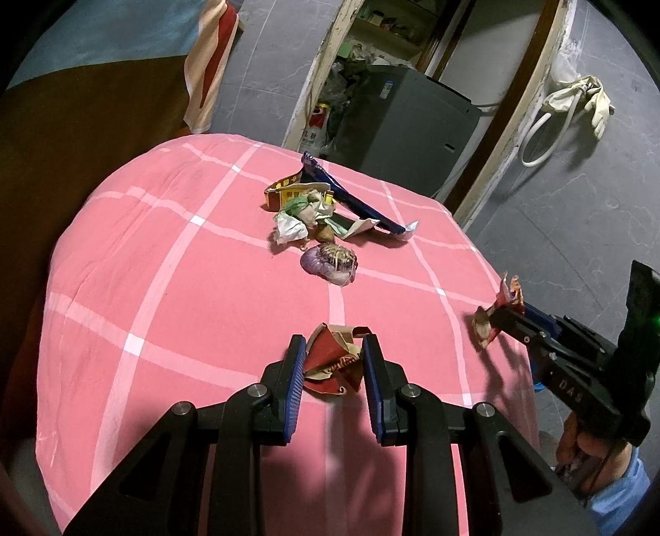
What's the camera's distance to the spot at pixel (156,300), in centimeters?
Roughly 11.1 centimeters.
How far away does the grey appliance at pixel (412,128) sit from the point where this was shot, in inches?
Roughly 37.3 inches.
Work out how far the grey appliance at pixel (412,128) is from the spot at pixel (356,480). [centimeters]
Roughly 120.3 centimeters.
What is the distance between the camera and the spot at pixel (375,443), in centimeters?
Roughly 10.9 centimeters.
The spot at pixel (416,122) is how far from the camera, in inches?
Roughly 36.6 inches.
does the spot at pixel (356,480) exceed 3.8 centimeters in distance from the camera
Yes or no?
Yes.
